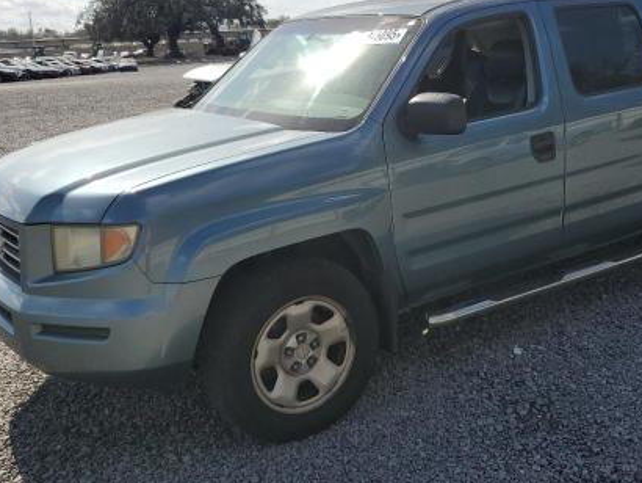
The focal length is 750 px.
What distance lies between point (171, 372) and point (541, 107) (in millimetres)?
2208

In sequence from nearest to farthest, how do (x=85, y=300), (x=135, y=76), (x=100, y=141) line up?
(x=85, y=300)
(x=100, y=141)
(x=135, y=76)

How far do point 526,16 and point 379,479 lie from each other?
2.44m

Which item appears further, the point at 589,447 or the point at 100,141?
the point at 100,141

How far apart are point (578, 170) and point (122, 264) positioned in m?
2.39

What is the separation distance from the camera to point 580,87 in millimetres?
3903

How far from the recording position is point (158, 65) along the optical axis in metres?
70.0

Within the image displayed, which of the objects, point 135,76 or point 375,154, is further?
point 135,76

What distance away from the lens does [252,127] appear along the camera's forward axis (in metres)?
3.55

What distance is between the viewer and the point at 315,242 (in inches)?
131

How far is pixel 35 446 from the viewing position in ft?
11.5

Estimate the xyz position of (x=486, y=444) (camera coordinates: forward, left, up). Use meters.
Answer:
(3.19, -0.70, -0.86)

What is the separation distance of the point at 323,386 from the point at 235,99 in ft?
5.49

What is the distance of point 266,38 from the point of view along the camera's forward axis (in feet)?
15.0

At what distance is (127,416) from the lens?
3699 millimetres

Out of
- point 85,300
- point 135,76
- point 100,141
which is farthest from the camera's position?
point 135,76

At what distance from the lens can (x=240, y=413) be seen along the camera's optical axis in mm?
3143

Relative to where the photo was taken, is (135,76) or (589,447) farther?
(135,76)

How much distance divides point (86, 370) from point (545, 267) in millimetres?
2697

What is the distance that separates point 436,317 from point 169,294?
1252mm

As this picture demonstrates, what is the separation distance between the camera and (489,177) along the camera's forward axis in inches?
141

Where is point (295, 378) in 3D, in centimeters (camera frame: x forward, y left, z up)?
(327, 11, -58)

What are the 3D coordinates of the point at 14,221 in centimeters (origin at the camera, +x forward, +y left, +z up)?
(312, 122, 8)
